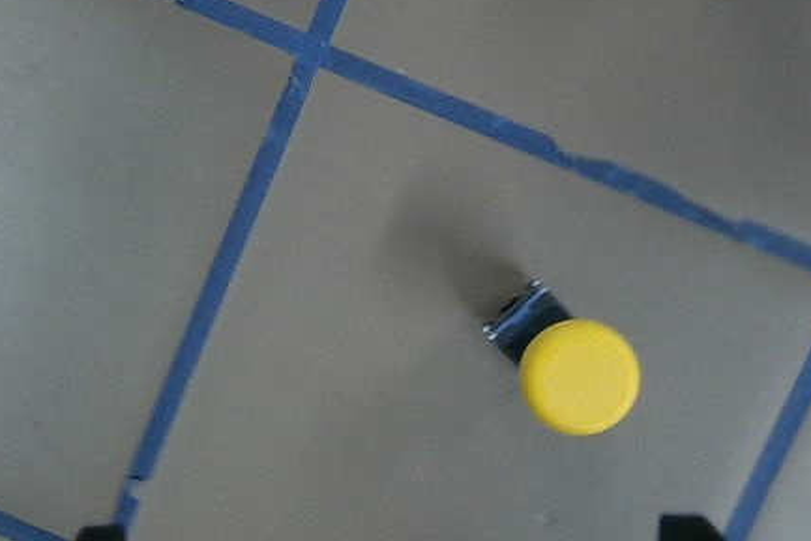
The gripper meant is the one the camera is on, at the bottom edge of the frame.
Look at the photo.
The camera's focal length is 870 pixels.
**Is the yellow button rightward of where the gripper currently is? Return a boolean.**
true

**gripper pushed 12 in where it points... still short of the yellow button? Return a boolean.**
false

